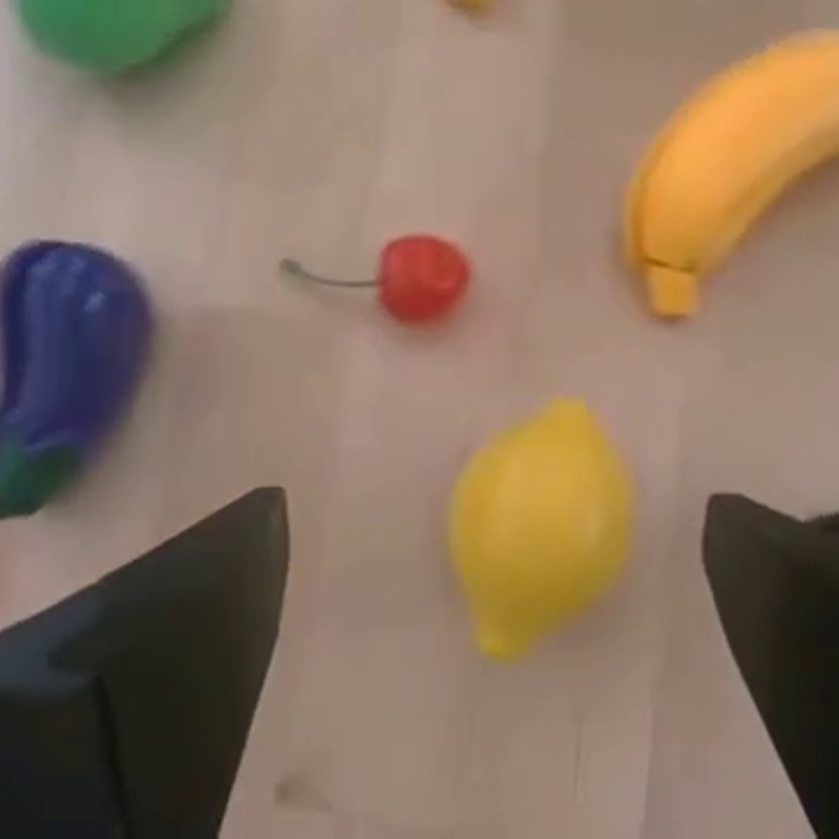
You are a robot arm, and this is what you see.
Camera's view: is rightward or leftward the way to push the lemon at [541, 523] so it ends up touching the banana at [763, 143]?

Rightward

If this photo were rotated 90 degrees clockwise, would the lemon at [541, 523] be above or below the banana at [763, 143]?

Above

